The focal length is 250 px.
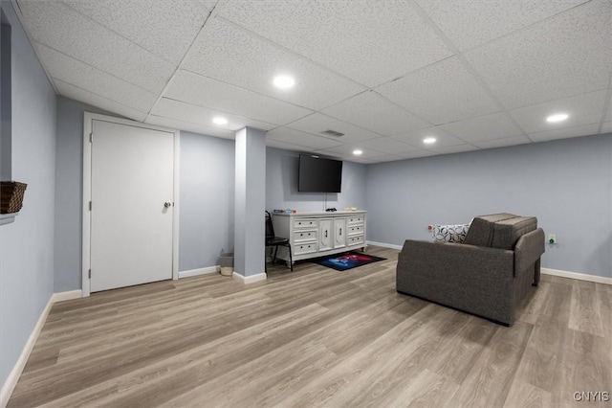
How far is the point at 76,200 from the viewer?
109 inches

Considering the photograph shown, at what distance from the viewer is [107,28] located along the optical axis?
1.46 m

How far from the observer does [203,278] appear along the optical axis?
11.7ft

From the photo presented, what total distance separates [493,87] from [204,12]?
2354mm

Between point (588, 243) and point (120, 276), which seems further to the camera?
point (588, 243)

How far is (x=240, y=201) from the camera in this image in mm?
3488

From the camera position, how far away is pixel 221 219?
3.94m

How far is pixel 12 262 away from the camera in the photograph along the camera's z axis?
1482 mm

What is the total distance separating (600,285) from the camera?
11.2 ft

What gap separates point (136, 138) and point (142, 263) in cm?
164

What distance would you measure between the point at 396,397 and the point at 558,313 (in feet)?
7.62

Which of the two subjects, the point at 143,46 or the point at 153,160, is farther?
the point at 153,160

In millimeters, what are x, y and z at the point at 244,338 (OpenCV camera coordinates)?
(-507, 1105, 2023)

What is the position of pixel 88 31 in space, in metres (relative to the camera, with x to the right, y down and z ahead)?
(-1.31, -1.04, 1.48)

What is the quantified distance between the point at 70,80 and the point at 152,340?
2381 millimetres

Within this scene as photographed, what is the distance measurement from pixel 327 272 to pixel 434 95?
9.24 feet

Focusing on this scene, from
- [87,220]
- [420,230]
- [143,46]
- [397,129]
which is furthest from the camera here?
[420,230]

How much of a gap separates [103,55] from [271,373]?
8.08 ft

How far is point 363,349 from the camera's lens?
6.18ft

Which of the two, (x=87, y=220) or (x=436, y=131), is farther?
(x=436, y=131)

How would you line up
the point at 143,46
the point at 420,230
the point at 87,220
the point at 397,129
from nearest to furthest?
1. the point at 143,46
2. the point at 87,220
3. the point at 397,129
4. the point at 420,230

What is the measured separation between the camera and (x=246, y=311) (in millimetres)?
2516

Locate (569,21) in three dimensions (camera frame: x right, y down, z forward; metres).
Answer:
(1.46, -1.01, 1.36)
